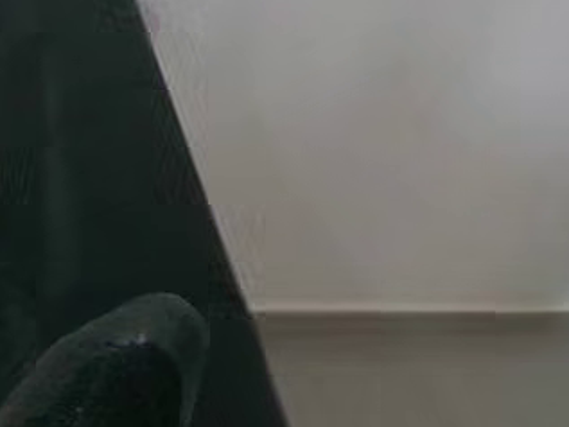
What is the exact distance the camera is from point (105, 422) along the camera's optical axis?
2.90 inches

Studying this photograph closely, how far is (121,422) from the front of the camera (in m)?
0.075

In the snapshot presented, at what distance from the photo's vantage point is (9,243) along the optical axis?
0.264 meters

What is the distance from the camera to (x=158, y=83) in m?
0.437

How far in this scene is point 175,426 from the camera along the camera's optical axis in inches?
3.33

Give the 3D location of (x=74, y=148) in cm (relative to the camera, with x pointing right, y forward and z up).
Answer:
(-9.2, 34.2, 2.9)

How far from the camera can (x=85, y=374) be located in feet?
0.256

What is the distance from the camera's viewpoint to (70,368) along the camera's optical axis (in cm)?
7.9

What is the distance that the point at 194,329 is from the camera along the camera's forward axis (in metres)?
0.098

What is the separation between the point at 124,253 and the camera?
28.0cm
